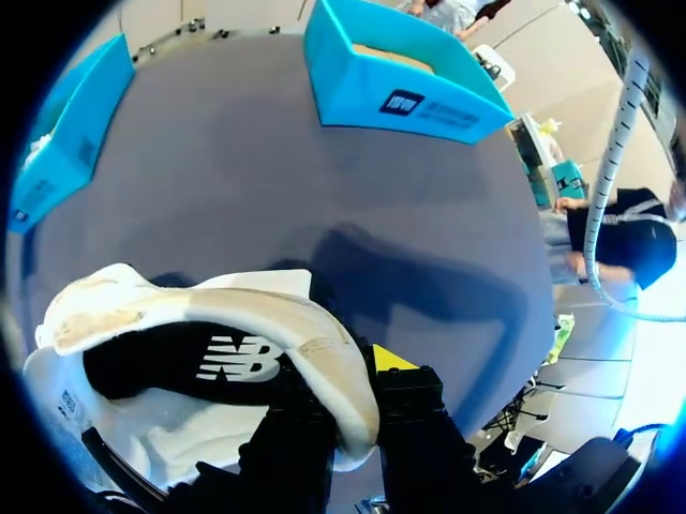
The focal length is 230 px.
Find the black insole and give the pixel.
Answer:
[182, 359]

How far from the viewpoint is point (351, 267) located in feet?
0.94

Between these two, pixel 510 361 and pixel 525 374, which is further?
pixel 525 374

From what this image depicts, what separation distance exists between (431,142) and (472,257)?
23.2cm

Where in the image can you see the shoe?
[257,311]

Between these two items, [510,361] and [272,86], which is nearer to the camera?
[272,86]

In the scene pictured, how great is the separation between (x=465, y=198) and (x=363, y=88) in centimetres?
27.7

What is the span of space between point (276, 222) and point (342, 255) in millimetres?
92

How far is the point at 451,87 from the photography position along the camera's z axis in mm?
232

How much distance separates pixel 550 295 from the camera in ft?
1.74

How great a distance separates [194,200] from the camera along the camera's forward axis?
0.712 ft

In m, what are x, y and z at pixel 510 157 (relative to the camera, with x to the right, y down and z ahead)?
(0.466, -0.323, 0.518)

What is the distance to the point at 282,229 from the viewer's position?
258 mm

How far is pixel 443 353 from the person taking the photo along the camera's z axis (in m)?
0.33

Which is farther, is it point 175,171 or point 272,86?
point 272,86

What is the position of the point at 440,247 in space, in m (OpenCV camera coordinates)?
(0.131, -0.025, 0.346)

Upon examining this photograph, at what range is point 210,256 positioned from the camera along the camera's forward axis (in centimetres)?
22.1

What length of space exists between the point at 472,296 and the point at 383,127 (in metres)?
0.33

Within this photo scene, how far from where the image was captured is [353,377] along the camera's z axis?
7.2 centimetres
